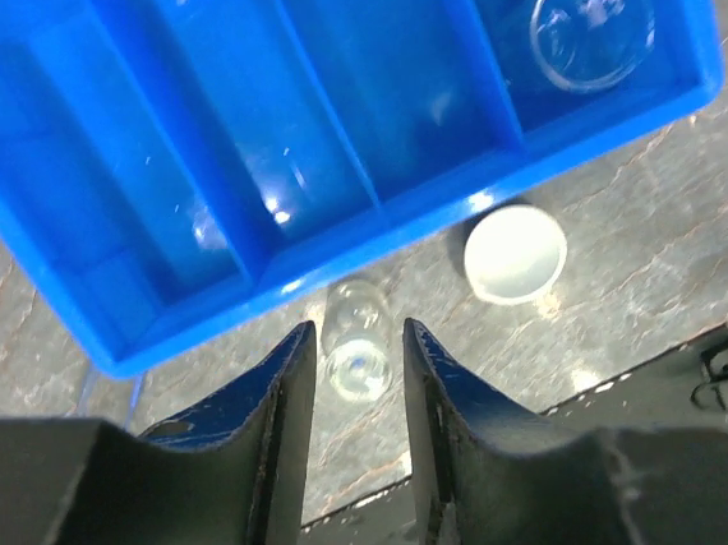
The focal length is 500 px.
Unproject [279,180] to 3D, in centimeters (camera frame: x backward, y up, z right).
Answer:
(-31.9, 5.8, -5.4)

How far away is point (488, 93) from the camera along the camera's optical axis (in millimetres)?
281

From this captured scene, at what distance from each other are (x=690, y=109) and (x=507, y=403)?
0.22m

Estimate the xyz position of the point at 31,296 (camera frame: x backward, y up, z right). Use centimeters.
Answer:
(-34.3, -1.7, -23.0)

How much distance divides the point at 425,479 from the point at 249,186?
25.6 centimetres

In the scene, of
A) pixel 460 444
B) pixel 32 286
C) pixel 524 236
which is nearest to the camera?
pixel 460 444

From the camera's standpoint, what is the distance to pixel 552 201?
0.33 metres

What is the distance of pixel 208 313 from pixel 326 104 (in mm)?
127

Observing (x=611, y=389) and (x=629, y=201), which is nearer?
(x=629, y=201)

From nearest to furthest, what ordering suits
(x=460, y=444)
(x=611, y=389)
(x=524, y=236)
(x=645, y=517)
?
1. (x=645, y=517)
2. (x=460, y=444)
3. (x=524, y=236)
4. (x=611, y=389)

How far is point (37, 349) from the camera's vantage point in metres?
0.35

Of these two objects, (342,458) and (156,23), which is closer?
(156,23)

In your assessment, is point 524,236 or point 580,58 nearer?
point 580,58

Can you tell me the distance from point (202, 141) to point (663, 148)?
29.5cm

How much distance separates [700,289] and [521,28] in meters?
0.22

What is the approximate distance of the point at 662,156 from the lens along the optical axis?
324mm

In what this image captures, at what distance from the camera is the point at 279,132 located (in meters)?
0.31

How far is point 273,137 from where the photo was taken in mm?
310

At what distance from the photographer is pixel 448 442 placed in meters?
0.07

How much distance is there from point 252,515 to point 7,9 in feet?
0.95

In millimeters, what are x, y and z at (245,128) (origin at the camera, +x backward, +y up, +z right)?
(-308, 89, -73)

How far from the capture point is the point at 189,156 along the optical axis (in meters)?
0.27

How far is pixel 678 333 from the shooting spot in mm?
365
